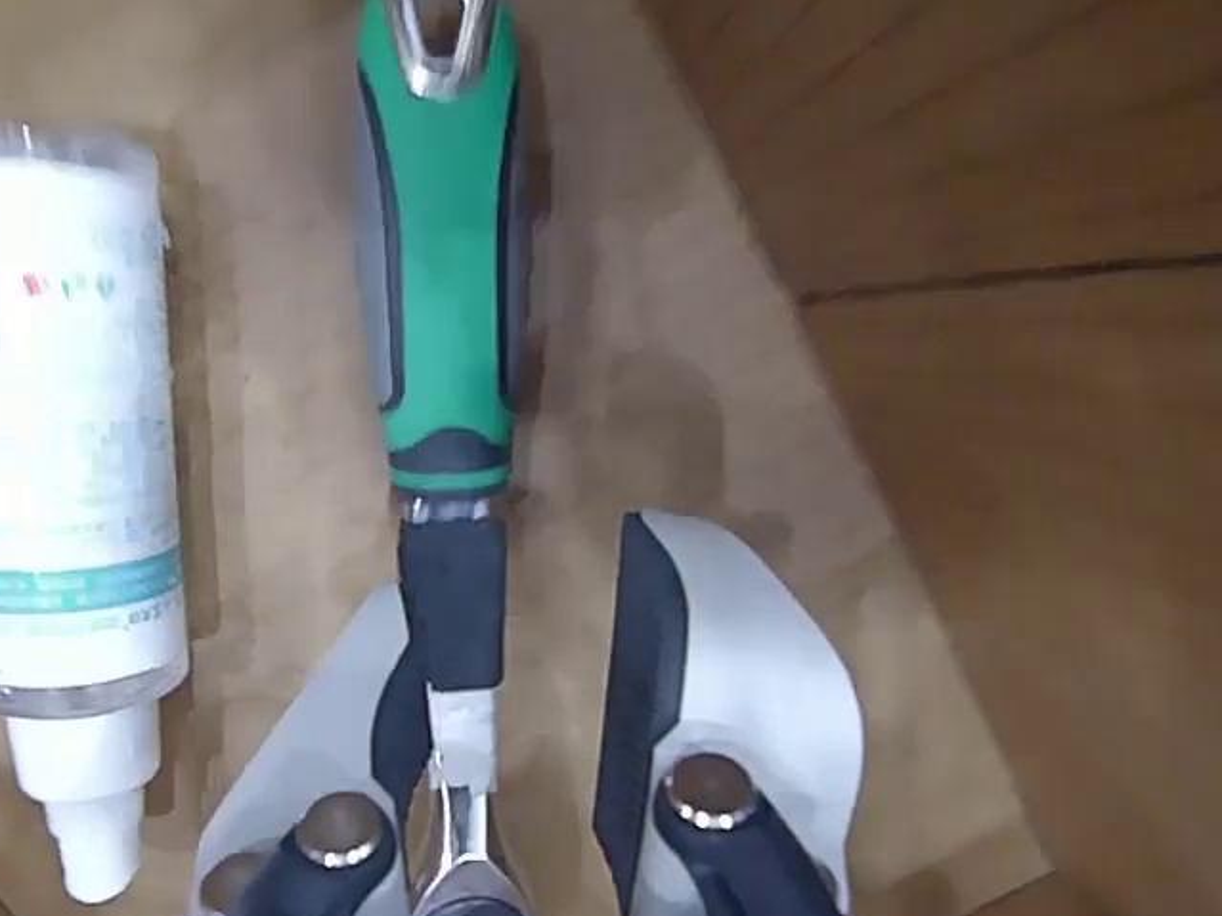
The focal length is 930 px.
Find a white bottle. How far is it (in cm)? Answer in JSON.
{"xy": [33, 241], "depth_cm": 13.7}
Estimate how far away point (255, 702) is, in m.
0.199
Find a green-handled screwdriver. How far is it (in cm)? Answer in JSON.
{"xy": [440, 60], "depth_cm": 13.6}
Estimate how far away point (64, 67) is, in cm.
16.4
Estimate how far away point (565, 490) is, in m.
0.190
